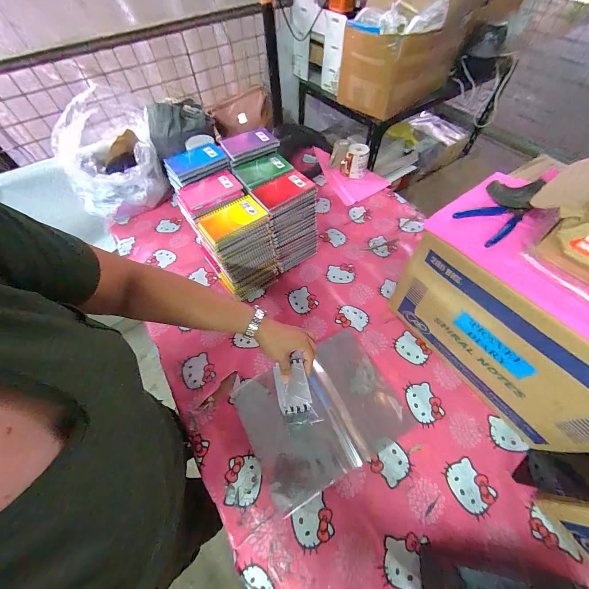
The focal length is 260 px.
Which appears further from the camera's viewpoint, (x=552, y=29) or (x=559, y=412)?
(x=552, y=29)

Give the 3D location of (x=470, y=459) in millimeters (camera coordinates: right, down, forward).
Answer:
(346, 325, 513)

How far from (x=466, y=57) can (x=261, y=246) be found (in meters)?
1.23

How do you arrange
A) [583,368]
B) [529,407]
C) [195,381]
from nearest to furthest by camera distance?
[583,368] < [529,407] < [195,381]

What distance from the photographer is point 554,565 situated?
1.397 ft

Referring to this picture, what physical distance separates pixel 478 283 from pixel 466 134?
4.540 ft

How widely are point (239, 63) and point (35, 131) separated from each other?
0.71 metres

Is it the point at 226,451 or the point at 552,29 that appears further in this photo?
the point at 552,29

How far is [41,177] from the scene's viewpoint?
2.738 ft

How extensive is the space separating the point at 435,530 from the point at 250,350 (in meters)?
0.49

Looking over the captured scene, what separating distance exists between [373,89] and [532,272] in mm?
817

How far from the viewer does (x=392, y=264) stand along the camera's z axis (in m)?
0.77

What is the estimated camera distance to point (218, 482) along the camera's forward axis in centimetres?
50.3

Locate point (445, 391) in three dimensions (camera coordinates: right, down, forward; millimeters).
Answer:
(337, 217, 582)

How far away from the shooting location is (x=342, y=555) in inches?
17.55

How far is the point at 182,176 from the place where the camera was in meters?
0.61

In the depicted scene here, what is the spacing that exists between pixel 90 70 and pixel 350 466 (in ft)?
4.13

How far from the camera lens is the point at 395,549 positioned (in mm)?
448

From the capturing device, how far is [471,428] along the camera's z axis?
543 millimetres

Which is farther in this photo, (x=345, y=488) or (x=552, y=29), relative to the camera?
(x=552, y=29)

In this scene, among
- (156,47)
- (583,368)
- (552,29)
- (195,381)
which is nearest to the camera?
(583,368)

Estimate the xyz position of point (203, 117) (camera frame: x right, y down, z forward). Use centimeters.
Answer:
(-31.7, -61.6, 91.0)

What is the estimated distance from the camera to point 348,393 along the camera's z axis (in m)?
0.59
